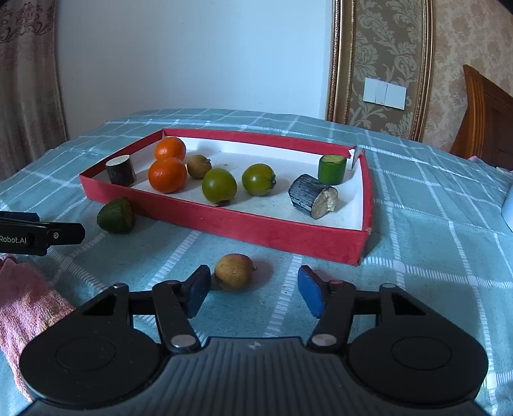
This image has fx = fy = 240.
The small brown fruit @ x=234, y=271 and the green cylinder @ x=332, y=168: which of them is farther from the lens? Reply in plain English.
My answer is the green cylinder.

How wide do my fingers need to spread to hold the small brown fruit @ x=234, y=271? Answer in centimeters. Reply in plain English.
Somewhere near 3 cm.

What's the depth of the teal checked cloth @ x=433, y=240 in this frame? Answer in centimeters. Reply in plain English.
The teal checked cloth @ x=433, y=240 sits about 20 cm away.

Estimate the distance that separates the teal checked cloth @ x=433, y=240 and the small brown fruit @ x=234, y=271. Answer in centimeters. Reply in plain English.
I'd say 21 cm.

